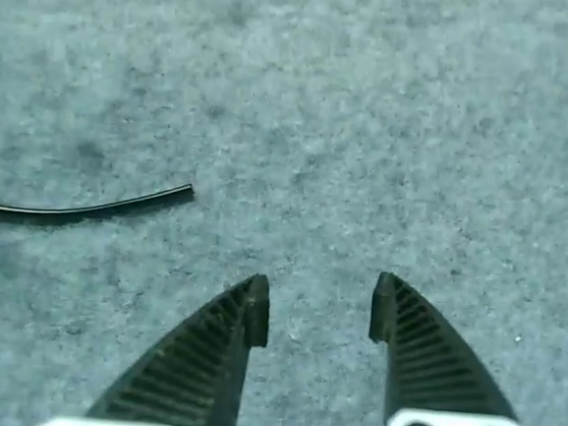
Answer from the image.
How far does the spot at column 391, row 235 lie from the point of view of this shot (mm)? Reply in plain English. About 162mm.
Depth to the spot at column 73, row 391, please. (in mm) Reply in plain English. It's about 163mm away.
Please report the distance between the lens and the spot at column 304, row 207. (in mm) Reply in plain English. 162mm or so.
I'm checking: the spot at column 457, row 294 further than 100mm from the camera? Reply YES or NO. YES
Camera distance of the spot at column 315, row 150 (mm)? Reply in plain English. 161mm, roughly.
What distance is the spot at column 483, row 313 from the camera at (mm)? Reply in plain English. It's 162mm away.
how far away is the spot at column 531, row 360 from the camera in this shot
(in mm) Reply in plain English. Roughly 161mm from the viewpoint.
